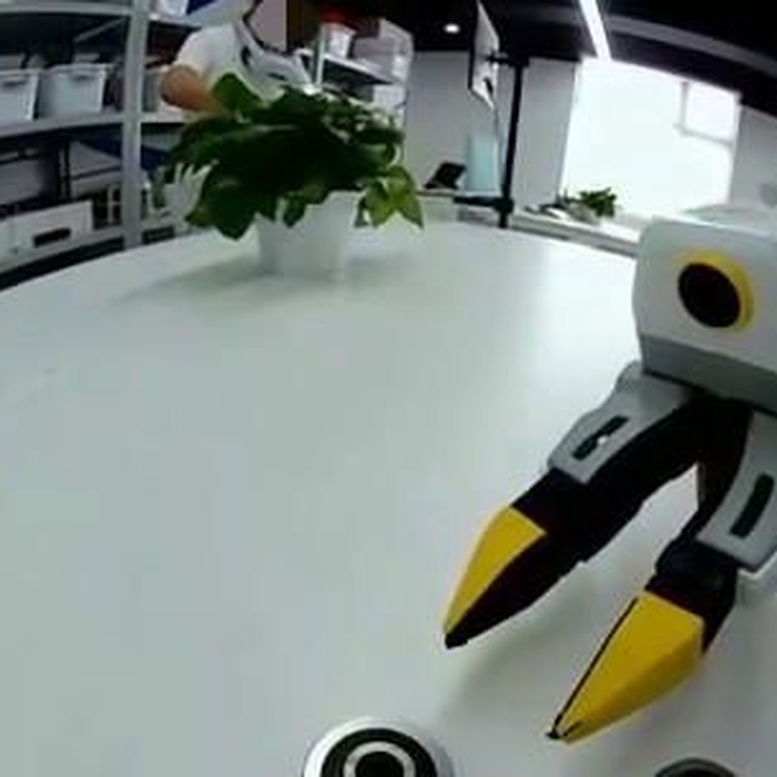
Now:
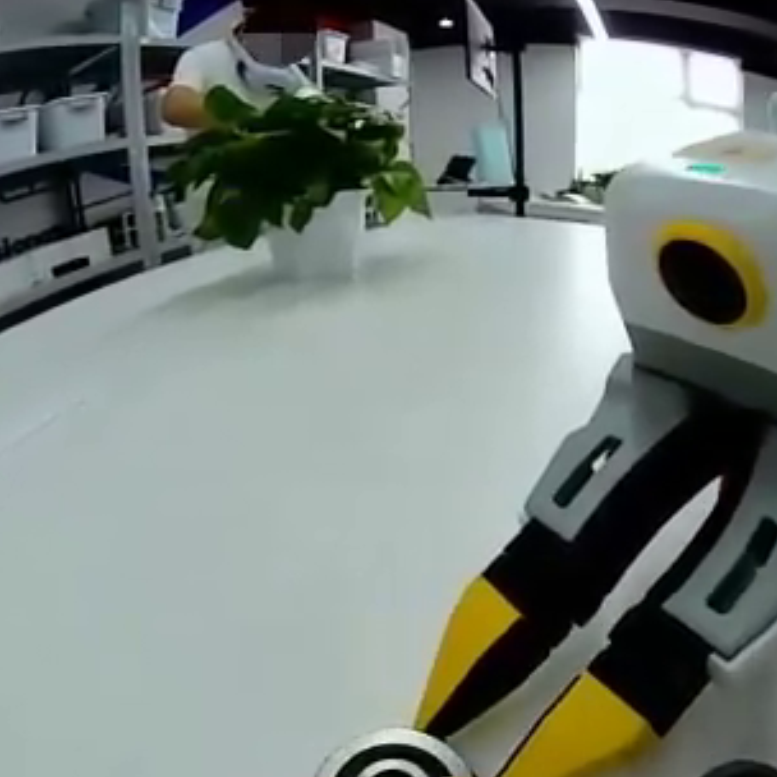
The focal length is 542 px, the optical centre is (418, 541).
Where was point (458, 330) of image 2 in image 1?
[440, 339]
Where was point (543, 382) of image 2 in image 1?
[520, 397]
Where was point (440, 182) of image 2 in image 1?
[428, 187]
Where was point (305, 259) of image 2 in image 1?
[289, 252]
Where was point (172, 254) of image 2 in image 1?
[154, 234]
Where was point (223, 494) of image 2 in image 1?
[211, 481]
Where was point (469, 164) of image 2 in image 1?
[457, 172]
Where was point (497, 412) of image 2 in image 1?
[475, 423]
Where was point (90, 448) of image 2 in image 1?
[76, 424]
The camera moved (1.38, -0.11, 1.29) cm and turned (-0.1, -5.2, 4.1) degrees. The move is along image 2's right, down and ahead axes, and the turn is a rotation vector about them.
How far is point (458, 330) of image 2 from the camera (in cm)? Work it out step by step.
Same point in image 1: (440, 339)
Lens distortion: too large to triangulate
Depth ≈ 47.0 cm
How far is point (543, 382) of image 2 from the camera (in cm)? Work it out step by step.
Same point in image 1: (520, 397)
Lens distortion: too large to triangulate
Depth ≈ 37.1 cm
